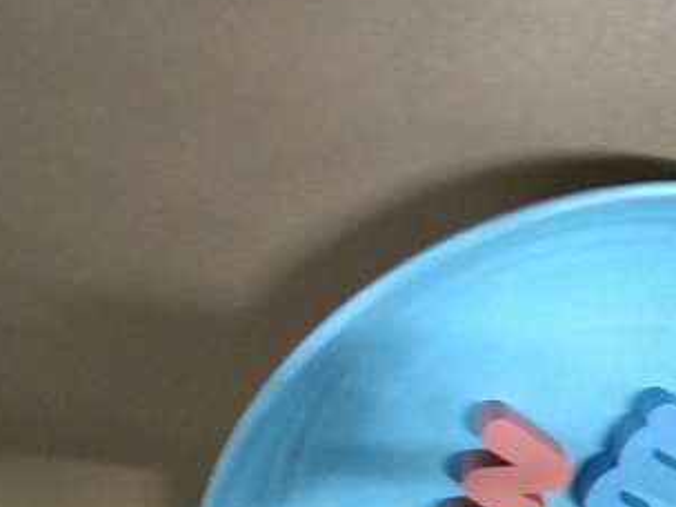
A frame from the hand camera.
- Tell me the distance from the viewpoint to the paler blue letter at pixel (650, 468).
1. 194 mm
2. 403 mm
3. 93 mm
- 1.
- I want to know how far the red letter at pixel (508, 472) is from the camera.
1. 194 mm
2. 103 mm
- 1.
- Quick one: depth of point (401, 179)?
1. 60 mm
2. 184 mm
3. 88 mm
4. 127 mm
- 2.
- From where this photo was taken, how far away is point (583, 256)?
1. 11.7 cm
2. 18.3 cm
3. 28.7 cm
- 2.
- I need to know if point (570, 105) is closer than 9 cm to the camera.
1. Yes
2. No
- 2.
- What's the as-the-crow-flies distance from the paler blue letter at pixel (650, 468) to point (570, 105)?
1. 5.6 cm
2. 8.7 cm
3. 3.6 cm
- 2.
